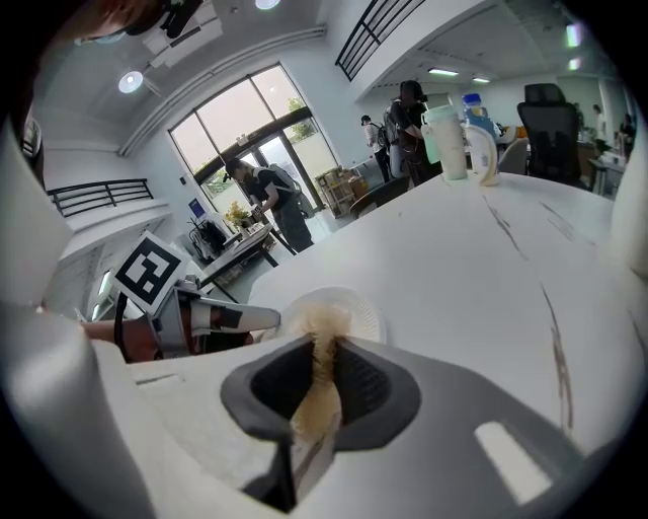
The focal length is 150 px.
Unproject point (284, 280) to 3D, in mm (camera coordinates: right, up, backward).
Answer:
(-87, -45, -313)

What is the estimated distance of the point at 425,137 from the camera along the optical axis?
0.289 meters

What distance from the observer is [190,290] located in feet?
0.404

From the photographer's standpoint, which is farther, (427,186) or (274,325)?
(427,186)

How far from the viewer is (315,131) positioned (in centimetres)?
333.7

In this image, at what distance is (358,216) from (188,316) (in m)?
1.174

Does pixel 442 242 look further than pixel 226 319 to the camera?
Yes

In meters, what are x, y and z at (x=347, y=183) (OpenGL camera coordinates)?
(0.427, 1.426, -2.718)

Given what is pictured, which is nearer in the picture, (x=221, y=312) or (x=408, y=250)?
(x=221, y=312)

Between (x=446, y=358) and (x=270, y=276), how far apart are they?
1.162 feet

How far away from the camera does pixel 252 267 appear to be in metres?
3.184

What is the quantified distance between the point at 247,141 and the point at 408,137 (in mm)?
3821

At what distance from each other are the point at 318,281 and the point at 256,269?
306.7cm

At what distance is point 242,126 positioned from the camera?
286.9 centimetres

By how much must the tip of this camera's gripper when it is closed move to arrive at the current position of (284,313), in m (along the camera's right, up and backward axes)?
(-0.053, -0.026, -0.103)

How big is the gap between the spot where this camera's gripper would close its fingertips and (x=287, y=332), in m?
0.107

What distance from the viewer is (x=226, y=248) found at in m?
3.254

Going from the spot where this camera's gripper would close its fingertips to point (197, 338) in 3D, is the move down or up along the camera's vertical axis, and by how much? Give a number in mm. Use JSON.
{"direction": "down", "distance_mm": 38}

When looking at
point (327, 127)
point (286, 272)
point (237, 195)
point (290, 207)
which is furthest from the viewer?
point (237, 195)

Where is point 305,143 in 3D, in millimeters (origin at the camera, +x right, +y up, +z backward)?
(-527, 3023, -3422)

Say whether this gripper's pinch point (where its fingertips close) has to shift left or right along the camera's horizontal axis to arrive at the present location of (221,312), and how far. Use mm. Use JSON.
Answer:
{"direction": "left", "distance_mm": 104}

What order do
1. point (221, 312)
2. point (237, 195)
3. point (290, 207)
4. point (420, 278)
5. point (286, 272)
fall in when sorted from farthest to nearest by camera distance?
point (237, 195) > point (290, 207) > point (286, 272) > point (420, 278) > point (221, 312)

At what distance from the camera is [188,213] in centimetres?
300.9

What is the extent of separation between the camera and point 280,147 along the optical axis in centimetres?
336.9

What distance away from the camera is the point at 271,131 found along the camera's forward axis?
3083 millimetres

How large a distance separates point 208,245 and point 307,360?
420.5cm

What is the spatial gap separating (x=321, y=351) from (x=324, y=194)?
2956 millimetres
